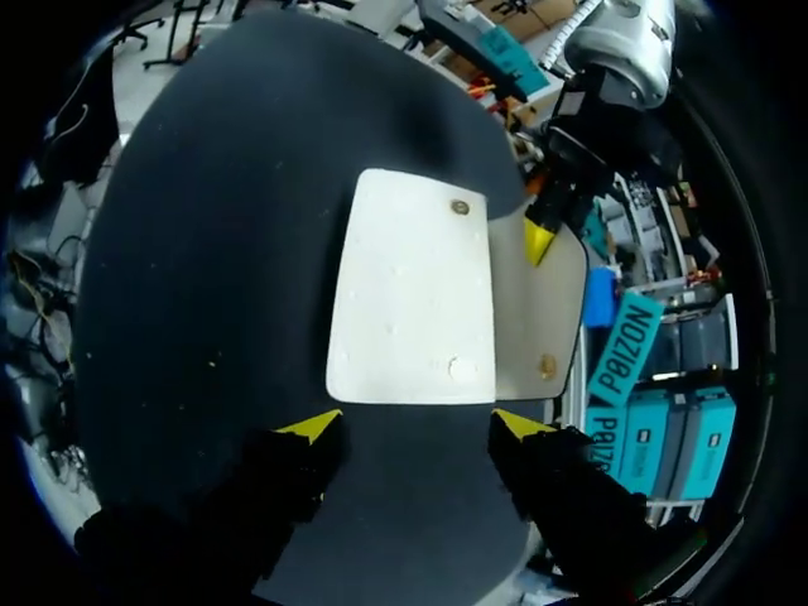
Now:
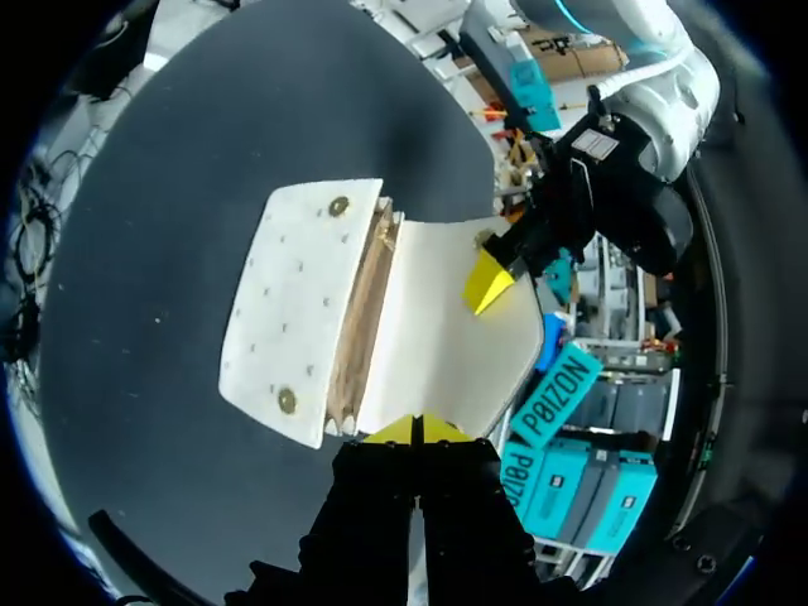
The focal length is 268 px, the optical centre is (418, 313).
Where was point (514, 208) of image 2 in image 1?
[530, 176]
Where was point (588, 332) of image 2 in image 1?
[633, 281]
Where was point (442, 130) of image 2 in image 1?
[449, 110]
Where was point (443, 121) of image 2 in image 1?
[447, 101]
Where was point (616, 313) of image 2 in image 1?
[655, 254]
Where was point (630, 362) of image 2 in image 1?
[679, 301]
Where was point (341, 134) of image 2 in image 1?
[359, 131]
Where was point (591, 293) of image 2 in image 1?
[626, 240]
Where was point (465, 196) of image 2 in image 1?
[492, 168]
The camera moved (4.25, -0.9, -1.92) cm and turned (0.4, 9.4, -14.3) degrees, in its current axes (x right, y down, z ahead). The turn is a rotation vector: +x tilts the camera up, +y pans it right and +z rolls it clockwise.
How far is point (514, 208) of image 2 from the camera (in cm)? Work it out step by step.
Same point in image 1: (530, 176)
Lens distortion: too large to triangulate
Depth ≈ 229.4 cm
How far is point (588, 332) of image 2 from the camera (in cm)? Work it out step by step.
Same point in image 1: (633, 281)
Lens distortion: too large to triangulate
Depth ≈ 212.2 cm
